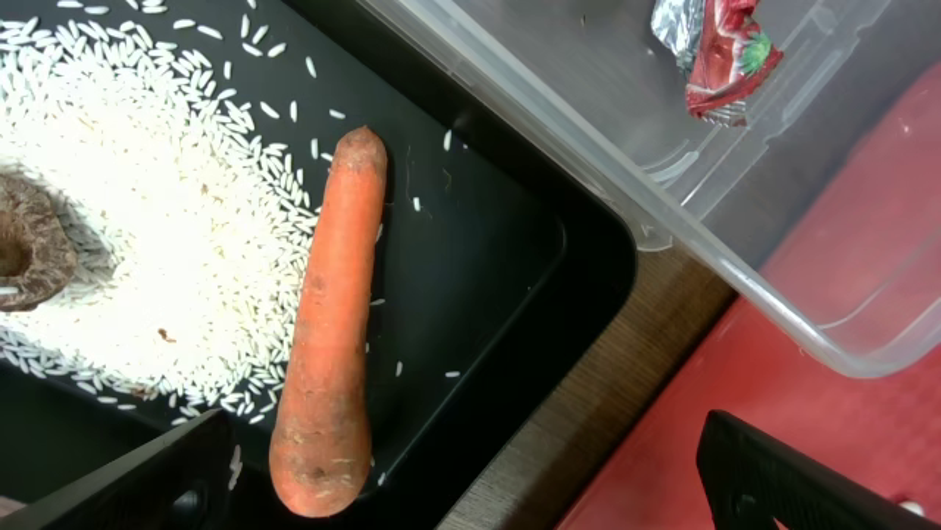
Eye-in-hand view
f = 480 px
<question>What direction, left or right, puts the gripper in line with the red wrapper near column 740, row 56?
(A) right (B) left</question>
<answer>(A) right</answer>
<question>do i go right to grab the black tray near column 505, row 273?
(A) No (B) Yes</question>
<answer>(B) Yes</answer>
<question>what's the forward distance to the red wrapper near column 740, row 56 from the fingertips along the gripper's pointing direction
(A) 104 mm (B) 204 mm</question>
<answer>(A) 104 mm</answer>
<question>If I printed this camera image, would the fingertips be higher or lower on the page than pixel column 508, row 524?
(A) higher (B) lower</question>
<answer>(A) higher</answer>
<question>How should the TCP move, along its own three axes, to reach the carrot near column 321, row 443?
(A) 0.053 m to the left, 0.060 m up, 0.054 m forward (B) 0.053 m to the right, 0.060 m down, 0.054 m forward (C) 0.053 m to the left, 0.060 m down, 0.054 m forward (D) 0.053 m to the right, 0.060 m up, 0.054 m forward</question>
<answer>(C) 0.053 m to the left, 0.060 m down, 0.054 m forward</answer>
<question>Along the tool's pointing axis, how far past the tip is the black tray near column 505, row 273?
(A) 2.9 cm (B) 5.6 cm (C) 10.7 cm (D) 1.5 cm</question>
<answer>(C) 10.7 cm</answer>
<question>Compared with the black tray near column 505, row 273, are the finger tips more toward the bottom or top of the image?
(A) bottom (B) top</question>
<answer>(A) bottom</answer>
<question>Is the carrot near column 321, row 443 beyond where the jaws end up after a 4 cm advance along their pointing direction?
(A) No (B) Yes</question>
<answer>(B) Yes</answer>
